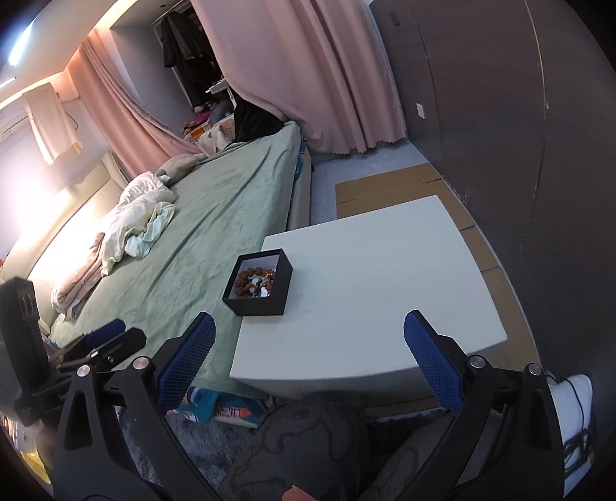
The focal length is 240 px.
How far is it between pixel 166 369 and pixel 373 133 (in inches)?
75.14

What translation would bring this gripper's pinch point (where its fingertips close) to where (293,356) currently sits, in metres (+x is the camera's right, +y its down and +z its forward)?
(-0.027, 0.133, 0.214)

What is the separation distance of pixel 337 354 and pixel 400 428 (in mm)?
412

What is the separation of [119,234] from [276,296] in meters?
0.977

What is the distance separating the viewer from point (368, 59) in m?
1.200

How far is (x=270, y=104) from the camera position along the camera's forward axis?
142.5cm

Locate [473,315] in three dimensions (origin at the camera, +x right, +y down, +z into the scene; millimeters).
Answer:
(237, 98, 274)

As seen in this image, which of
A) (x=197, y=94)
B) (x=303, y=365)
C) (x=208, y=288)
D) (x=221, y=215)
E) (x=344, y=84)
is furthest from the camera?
(x=197, y=94)

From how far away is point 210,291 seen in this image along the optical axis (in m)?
0.547

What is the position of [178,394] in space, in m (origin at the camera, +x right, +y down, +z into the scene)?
(-0.050, 0.055, 0.066)

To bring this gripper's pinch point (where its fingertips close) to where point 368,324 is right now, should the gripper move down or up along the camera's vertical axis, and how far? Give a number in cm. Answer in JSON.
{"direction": "down", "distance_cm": 8.0}

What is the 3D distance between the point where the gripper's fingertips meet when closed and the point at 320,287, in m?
0.299

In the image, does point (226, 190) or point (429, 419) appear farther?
point (226, 190)

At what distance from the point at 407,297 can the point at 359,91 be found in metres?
1.627

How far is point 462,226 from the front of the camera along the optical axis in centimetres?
92.5

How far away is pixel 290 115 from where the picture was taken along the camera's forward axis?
5.046 feet

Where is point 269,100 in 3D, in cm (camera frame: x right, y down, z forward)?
(-28.0, -102.2, 140.2)

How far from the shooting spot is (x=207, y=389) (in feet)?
1.163

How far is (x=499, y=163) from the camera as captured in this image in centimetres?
57.0

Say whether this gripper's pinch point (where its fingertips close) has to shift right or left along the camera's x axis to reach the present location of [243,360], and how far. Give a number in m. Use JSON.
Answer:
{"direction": "left", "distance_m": 0.115}

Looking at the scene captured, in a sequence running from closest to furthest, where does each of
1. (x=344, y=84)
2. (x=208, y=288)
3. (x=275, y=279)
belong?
1. (x=275, y=279)
2. (x=208, y=288)
3. (x=344, y=84)

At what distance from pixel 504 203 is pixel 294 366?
0.829 m

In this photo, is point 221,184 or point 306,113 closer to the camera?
point 221,184

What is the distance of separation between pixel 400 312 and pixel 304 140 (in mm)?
1631

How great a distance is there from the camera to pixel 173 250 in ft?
2.470

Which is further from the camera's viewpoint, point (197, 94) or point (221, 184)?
point (197, 94)

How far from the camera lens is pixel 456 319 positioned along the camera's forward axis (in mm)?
283
